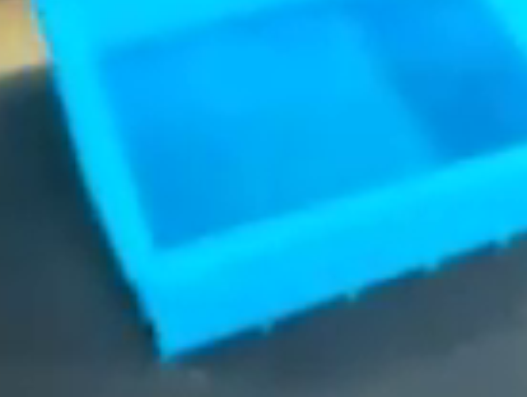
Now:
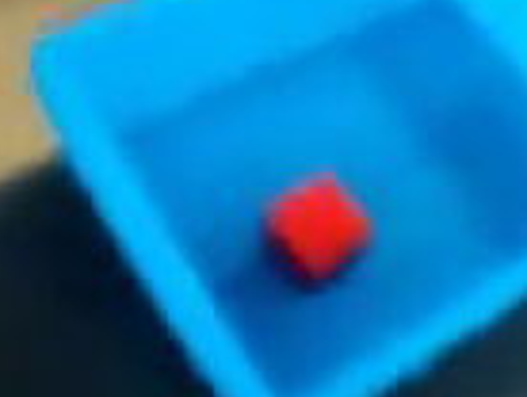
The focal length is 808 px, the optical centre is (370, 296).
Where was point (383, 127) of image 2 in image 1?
[370, 80]
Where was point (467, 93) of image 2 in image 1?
[464, 64]
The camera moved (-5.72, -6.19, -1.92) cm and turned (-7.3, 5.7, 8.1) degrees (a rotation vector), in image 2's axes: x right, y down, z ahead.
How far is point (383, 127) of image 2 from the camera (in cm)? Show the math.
In image 1: (370, 80)
Lens distortion: too large to triangulate
Depth by eye ~ 35.6 cm
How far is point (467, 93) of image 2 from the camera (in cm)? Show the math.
In image 1: (464, 64)
Lens distortion: too large to triangulate
Depth by eye ~ 37.3 cm
